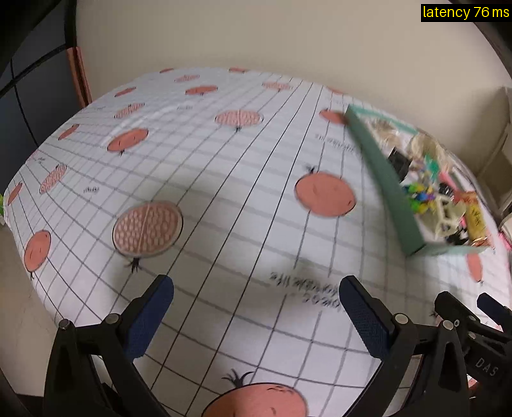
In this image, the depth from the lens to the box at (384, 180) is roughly 20.6 centimetres.
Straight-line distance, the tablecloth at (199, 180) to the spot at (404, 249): 22.9 centimetres.
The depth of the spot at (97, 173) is 19.7 centimetres.
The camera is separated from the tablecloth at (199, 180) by 19.4 centimetres.
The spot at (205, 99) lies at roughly 32.0 centimetres from the camera.
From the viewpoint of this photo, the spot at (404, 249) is 16.2 centimetres away.
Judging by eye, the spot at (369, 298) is 7.7 centimetres from the camera.
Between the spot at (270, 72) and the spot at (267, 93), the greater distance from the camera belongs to the spot at (270, 72).
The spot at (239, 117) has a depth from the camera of 27.8 centimetres.
